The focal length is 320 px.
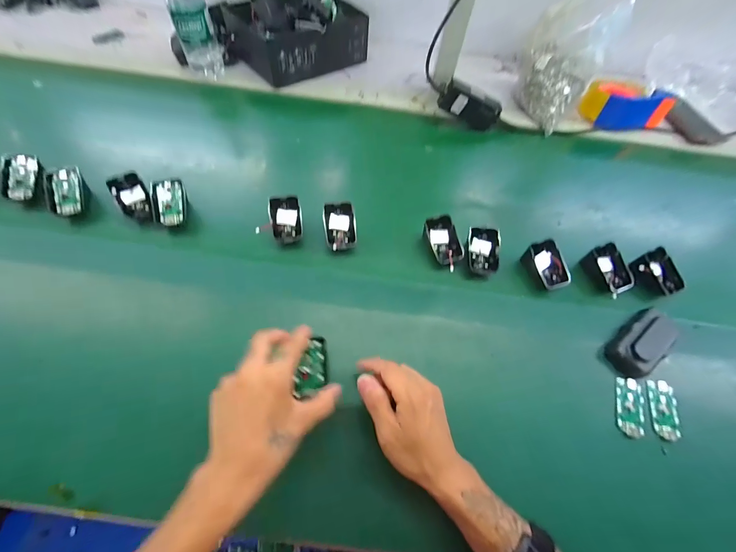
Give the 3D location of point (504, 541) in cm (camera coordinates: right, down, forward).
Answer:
(11.5, 22.5, 27.0)

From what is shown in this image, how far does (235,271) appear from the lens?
50.4cm

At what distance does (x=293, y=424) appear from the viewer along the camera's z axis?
0.918ft

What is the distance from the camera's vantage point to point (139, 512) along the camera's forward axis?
0.34m

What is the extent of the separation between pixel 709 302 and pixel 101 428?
3.861ft

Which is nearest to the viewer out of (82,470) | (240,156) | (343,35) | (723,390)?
(82,470)

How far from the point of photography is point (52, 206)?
445 mm

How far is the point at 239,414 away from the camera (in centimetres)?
25.6

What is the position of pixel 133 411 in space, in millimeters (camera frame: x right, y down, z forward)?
(-276, 160, 374)

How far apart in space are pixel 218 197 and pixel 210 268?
116mm

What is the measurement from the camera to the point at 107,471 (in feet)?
1.09

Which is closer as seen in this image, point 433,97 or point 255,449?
point 255,449

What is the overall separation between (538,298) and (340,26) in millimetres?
632

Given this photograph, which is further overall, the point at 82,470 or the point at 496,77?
the point at 496,77

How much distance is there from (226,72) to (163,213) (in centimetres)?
40.8

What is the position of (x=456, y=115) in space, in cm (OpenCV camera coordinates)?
(16.8, -30.7, 61.3)

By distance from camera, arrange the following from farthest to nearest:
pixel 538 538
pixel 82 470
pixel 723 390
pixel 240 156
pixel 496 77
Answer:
pixel 240 156 > pixel 496 77 > pixel 723 390 > pixel 82 470 > pixel 538 538

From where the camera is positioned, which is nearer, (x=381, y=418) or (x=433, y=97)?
(x=381, y=418)

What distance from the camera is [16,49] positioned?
2.140 ft

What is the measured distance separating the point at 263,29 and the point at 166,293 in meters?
0.53

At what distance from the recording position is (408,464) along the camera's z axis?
29.7 cm

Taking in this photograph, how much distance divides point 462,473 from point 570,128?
0.74 metres

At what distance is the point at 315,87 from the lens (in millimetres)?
664
